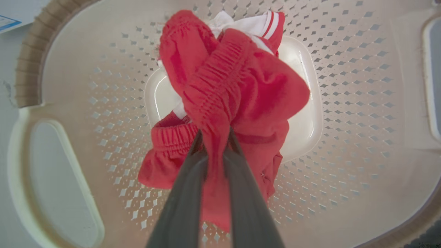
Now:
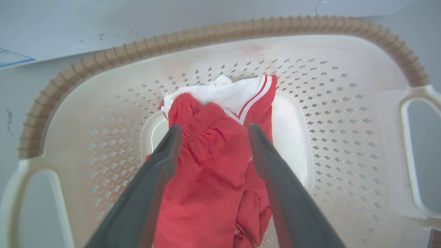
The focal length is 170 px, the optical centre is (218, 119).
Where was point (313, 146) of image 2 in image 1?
[322, 94]
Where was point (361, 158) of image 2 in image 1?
[374, 97]
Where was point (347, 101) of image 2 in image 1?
[362, 35]
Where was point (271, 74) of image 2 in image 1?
[278, 11]
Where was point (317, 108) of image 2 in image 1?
[327, 50]
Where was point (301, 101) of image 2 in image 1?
[310, 45]
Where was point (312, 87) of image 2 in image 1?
[322, 25]
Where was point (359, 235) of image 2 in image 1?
[370, 172]
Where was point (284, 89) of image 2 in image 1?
[291, 32]
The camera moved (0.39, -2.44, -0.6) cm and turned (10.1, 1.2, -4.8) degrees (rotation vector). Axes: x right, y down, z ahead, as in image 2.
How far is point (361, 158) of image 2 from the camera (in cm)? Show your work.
In image 1: (374, 97)
Lens distortion: too large to triangulate
Depth by eye ≈ 20.1 cm
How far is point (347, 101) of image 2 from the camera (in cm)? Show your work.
In image 1: (362, 35)
Lens distortion: too large to triangulate
Depth by eye ≈ 20.0 cm
